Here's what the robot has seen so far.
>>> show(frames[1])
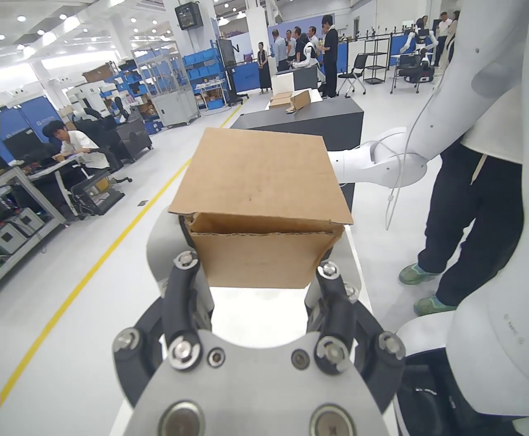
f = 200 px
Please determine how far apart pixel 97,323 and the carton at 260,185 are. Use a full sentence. The distance of pixel 97,323 from the carton at 260,185 is about 6.3 ft.
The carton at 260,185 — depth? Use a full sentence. From the look of it, the carton at 260,185 is 0.3 ft from the camera.
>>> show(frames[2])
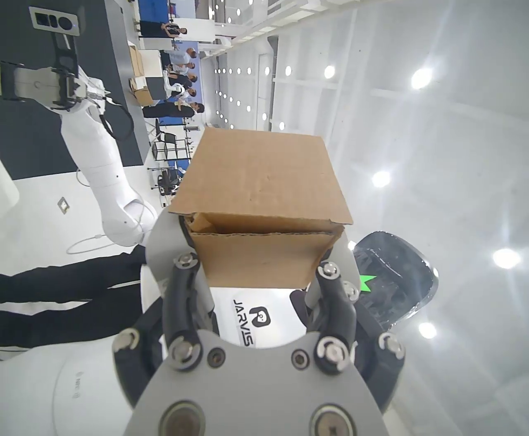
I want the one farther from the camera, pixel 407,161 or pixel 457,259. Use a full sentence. Of pixel 407,161 and pixel 457,259, the one with the larger depth is pixel 407,161.
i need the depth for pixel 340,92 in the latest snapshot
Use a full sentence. Pixel 340,92 in the latest snapshot appears at a camera distance of 13.7 ft.
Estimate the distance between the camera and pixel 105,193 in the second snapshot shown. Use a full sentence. The z-distance from the camera to pixel 105,193 in the second snapshot shown is 1.5 ft.
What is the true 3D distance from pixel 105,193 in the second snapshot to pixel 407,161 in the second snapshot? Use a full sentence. Going straight from pixel 105,193 in the second snapshot to pixel 407,161 in the second snapshot covers 13.6 ft.
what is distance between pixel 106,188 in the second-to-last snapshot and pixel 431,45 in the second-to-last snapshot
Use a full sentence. Measured point to point, pixel 106,188 in the second-to-last snapshot and pixel 431,45 in the second-to-last snapshot are 23.6 ft apart.
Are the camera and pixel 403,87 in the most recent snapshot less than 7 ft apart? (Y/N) N
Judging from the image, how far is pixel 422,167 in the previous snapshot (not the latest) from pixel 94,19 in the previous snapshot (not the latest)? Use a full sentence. Measured in 3D, the distance from pixel 422,167 in the previous snapshot (not the latest) to pixel 94,19 in the previous snapshot (not the latest) is 28.9 ft.
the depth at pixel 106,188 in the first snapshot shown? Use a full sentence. The distance from the camera to pixel 106,188 in the first snapshot shown is 8.9 ft.
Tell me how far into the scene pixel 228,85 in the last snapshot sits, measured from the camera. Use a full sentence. Pixel 228,85 in the last snapshot appears at a camera distance of 23.8 ft.
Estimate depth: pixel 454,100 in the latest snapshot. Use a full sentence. Pixel 454,100 in the latest snapshot has a depth from the camera of 8.5 ft.
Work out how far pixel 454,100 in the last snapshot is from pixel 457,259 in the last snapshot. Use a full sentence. As the crow flies, pixel 454,100 in the last snapshot to pixel 457,259 in the last snapshot is 7.5 ft.
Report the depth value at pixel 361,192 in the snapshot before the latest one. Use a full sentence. The range from the camera to pixel 361,192 in the snapshot before the latest one is 6.2 ft.
